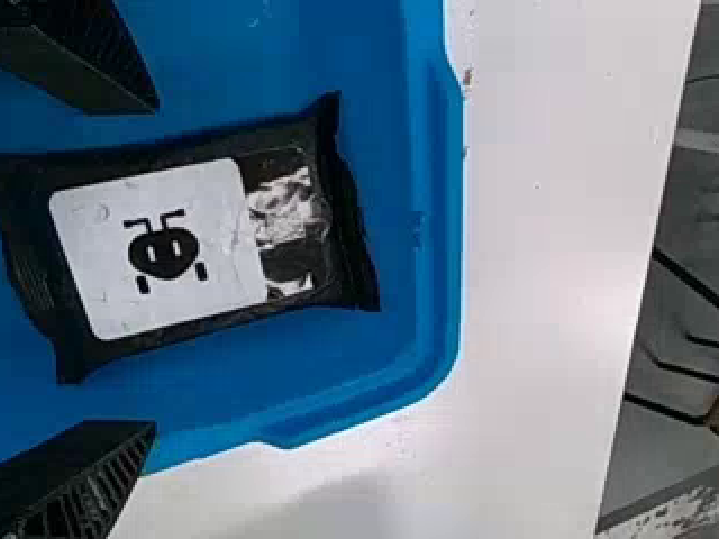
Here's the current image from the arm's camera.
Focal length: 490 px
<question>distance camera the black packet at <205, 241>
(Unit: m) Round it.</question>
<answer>~0.19 meters.</answer>
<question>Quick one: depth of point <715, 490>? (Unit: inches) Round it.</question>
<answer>~96 inches.</answer>
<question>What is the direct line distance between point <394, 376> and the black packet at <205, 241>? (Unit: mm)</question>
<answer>~92 millimeters.</answer>
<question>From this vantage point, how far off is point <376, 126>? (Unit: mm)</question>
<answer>~171 millimeters.</answer>
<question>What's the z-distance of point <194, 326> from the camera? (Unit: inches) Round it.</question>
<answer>~8 inches.</answer>
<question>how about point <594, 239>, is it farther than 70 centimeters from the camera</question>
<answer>No.</answer>
